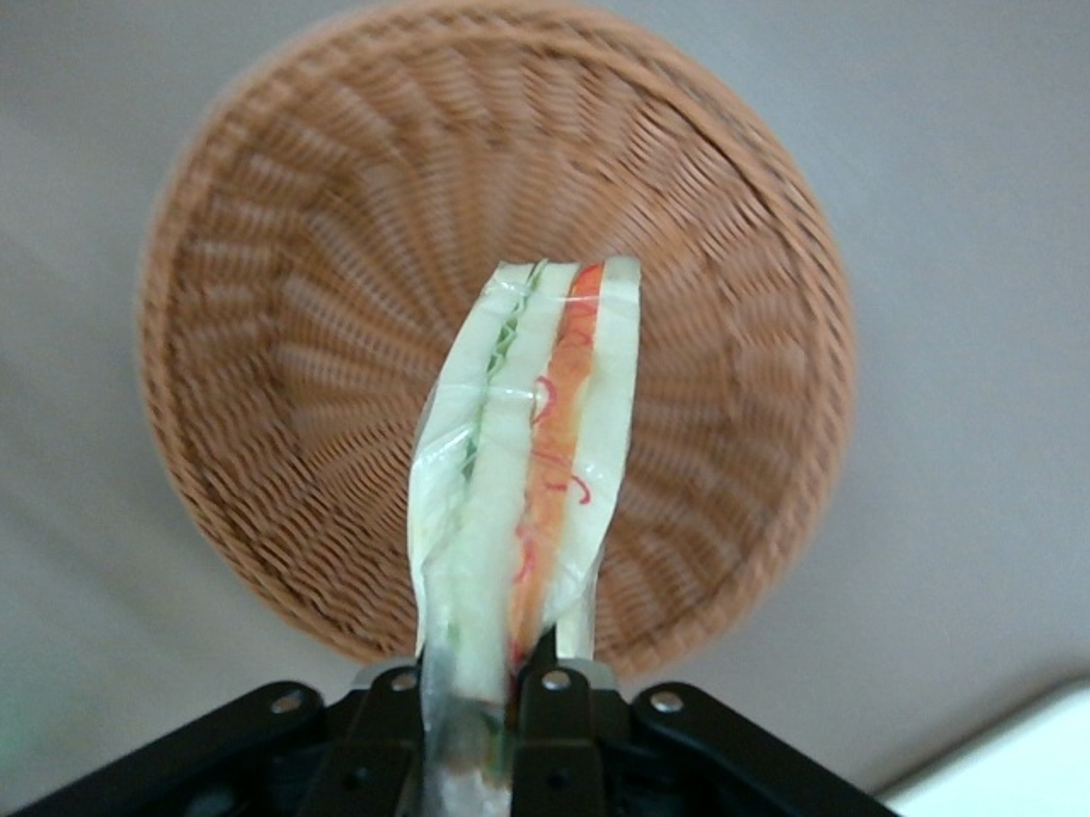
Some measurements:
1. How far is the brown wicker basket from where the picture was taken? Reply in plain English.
About 11.8 inches from the camera.
